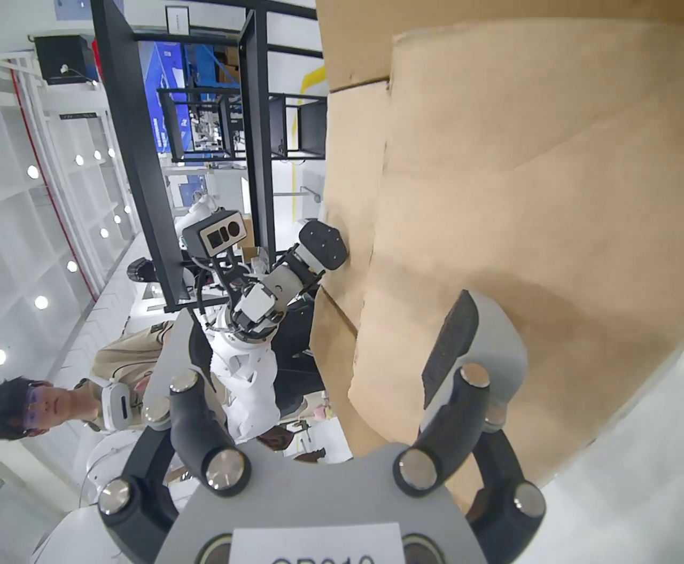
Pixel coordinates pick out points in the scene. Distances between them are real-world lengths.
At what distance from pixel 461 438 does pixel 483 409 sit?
11mm

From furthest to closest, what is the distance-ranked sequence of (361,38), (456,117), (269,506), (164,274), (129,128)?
(164,274), (129,128), (361,38), (456,117), (269,506)

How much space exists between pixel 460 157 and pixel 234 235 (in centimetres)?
25.1

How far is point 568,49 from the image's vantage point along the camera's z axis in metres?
0.082

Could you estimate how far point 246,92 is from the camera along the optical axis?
0.805 meters

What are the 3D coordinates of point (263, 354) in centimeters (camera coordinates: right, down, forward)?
(-10.6, 11.5, 40.4)

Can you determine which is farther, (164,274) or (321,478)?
(164,274)

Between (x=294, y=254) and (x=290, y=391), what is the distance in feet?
2.529

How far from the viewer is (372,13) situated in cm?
16.1

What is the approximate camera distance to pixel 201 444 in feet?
0.206

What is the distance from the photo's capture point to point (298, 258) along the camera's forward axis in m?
0.296

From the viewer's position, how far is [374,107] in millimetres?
201

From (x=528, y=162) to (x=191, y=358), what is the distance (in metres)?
0.157

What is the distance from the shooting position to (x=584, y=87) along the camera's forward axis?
8.2 centimetres

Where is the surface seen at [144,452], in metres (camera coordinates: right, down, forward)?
(-0.051, 0.047, 0.069)

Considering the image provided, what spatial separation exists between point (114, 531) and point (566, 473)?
1.243 ft

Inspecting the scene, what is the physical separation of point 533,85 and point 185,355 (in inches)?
6.77

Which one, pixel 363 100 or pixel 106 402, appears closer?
pixel 363 100

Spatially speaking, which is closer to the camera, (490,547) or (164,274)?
(490,547)

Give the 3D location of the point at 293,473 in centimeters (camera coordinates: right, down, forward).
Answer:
(-0.8, 4.3, 5.8)

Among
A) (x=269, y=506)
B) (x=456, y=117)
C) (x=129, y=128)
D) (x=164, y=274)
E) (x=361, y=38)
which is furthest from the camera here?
(x=164, y=274)

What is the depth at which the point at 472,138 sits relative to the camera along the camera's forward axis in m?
0.125

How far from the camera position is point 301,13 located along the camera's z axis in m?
0.543
